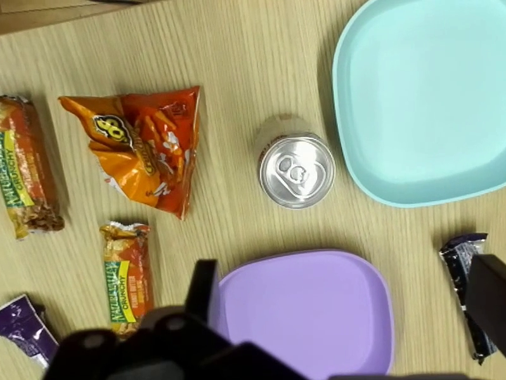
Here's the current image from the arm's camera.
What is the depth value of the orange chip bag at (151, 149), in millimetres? ~371 millimetres
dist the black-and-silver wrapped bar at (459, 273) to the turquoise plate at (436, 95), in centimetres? ~17.4 centimetres
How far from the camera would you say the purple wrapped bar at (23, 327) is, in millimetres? ~452 millimetres
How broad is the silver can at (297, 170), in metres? ~0.054 metres
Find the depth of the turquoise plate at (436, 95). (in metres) ~0.416 metres
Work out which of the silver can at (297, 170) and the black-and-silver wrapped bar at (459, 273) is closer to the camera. The silver can
